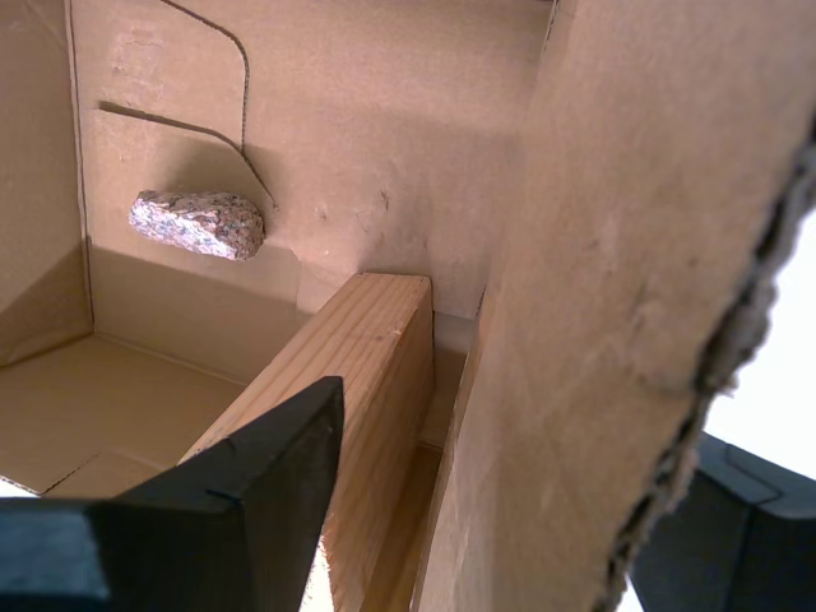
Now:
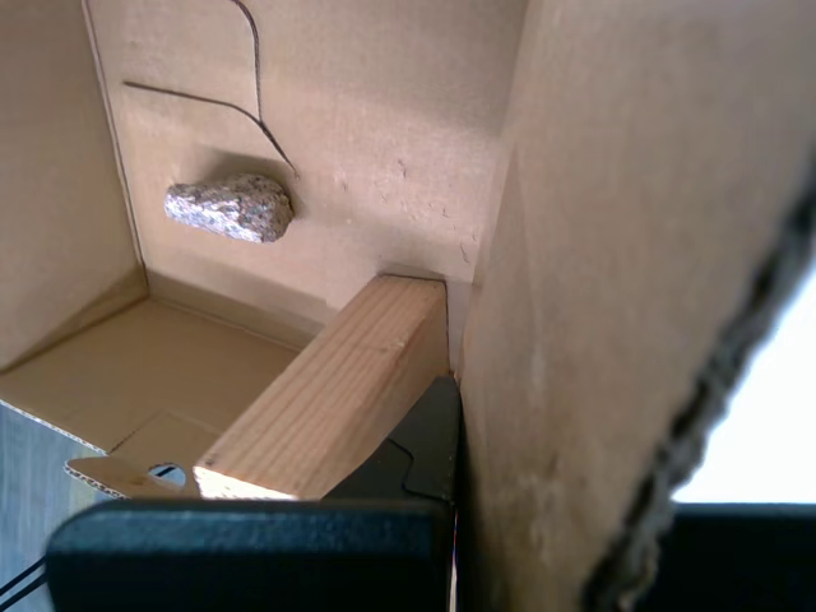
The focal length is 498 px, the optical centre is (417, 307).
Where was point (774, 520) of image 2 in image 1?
on the gripper
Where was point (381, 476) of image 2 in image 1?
on the gripper
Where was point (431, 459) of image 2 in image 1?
on the gripper
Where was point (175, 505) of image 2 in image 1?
on the gripper
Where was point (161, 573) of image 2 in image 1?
on the gripper
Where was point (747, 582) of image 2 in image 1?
on the gripper
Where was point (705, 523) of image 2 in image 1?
on the gripper
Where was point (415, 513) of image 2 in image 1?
on the gripper
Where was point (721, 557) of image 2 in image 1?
on the gripper
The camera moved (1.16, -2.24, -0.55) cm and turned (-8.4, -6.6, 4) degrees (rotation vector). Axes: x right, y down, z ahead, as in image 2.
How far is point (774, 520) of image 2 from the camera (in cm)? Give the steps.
Same point in image 1: it moves with the camera, so can't triangulate
Estimated depth: about 3.5 cm
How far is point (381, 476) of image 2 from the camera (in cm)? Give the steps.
Same point in image 1: it moves with the camera, so can't triangulate
Estimated depth: about 6.3 cm
